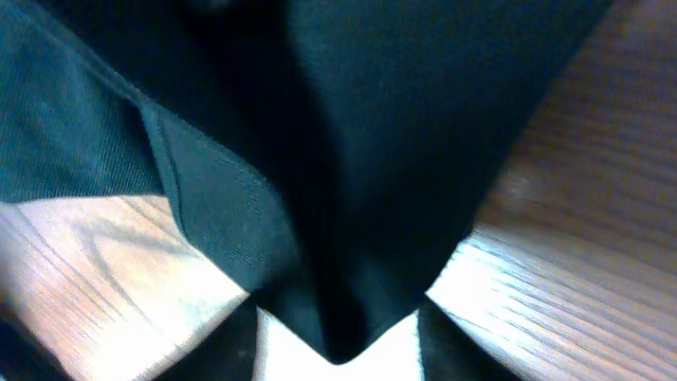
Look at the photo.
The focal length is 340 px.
Prompt: Estimate depth: the point at (402, 307).
1. 22.7 cm
2. 12.0 cm
Response: 2

Prompt: Guess how far the point at (629, 225) is from the lens.
1. 9.2 cm
2. 15.6 cm
Response: 1

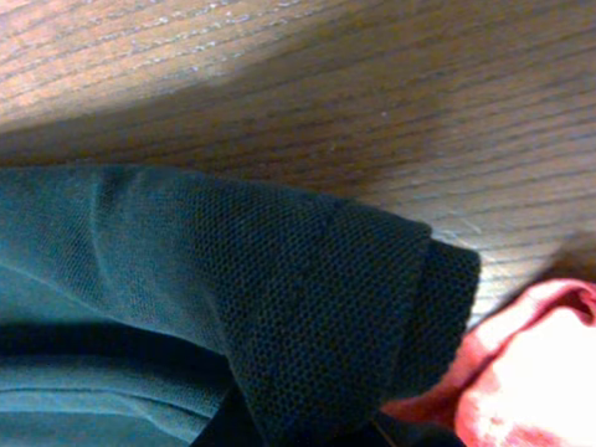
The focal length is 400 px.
Prompt: Estimate depth: the point at (289, 183).
1. 11.5 cm
2. 7.0 cm
Response: 1

Prompt: Guess how far the point at (15, 275) is from the lens.
1. 13.9 cm
2. 28.5 cm
Response: 1

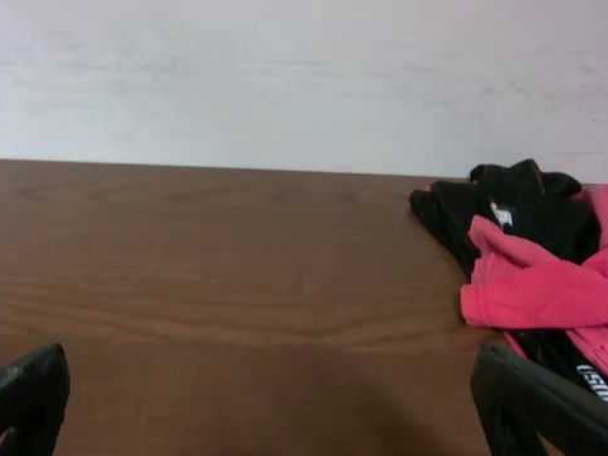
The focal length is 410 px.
Prompt: Estimate depth: the point at (212, 164).
1. 59.7 cm
2. 105.3 cm
3. 33.8 cm
Response: 1

Prompt: Guess how far the point at (281, 253) is from the lens.
1. 42.5 cm
2. 19.8 cm
3. 91.0 cm
Response: 1

